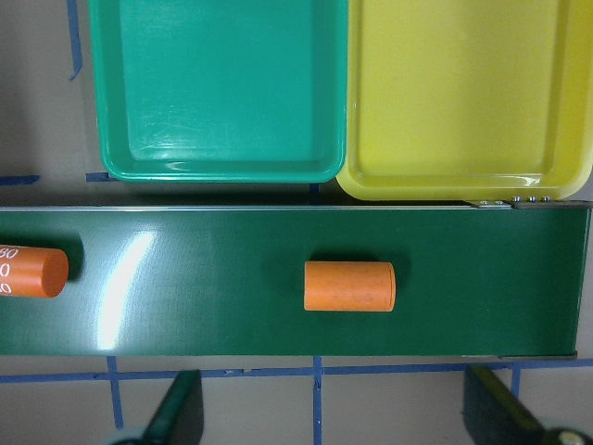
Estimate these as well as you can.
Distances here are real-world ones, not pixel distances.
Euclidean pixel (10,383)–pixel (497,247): 57.7 centimetres.
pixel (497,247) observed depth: 41.2 centimetres.
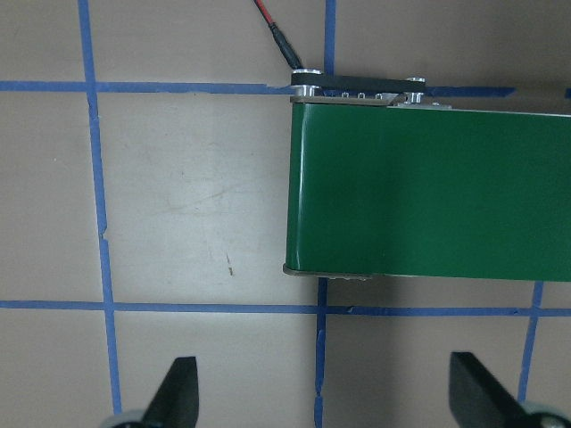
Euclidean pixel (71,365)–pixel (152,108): 31.5 centimetres.
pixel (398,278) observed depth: 46.0 centimetres.
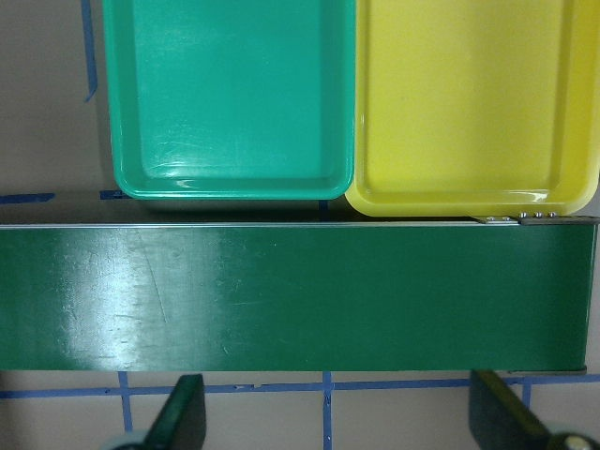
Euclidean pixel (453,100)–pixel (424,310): 22.2 centimetres.
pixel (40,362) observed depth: 44.5 centimetres.
